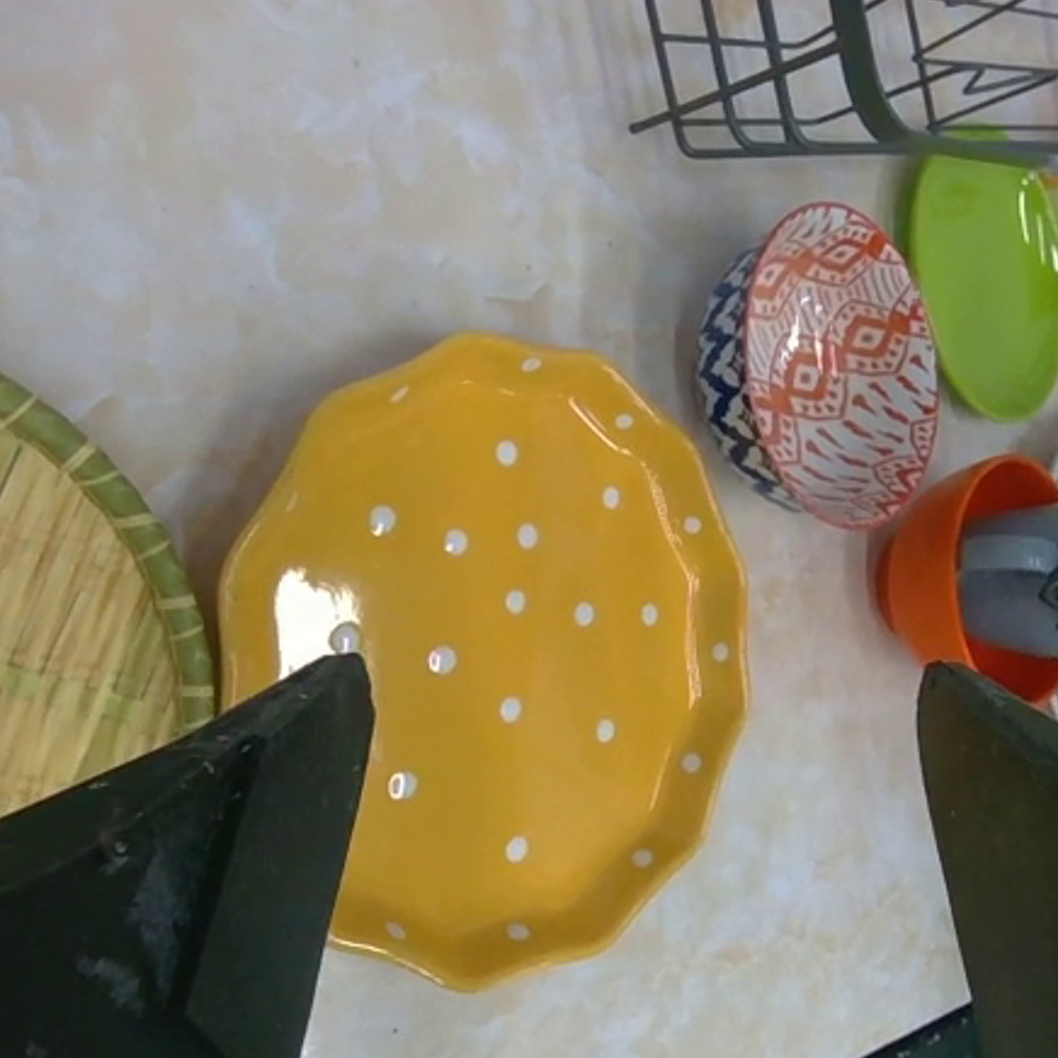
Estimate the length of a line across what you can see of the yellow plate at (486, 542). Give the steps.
Actual span: about 19.1 cm
Edge pixels: (370, 378), (622, 928)
Span in the image = sqrt((622 - 370)^2 + (928 - 378)^2) = 605 px
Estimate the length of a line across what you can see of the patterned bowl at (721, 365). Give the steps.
Actual span: about 7.4 cm
Edge pixels: (721, 280), (754, 488)
Span in the image = sqrt((754 - 721)^2 + (488 - 280)^2) = 211 px
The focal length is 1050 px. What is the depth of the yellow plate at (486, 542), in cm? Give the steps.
Depth = focal length * actual span / span in the image = 1050 * 19.1 / 605 = 33.1 cm
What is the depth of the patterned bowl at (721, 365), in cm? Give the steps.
Depth = focal length * actual span / span in the image = 1050 * 7.4 / 211 = 36.8 cm
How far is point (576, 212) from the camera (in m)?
0.37
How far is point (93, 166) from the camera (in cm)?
26.2
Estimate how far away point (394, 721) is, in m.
0.30
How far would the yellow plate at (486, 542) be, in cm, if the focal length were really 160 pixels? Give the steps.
Depth = focal length * actual span / span in the image = 160 * 19.1 / 605 = 5.1 cm
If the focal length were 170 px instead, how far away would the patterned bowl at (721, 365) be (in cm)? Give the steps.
Depth = focal length * actual span / span in the image = 170 * 7.4 / 211 = 6.0 cm
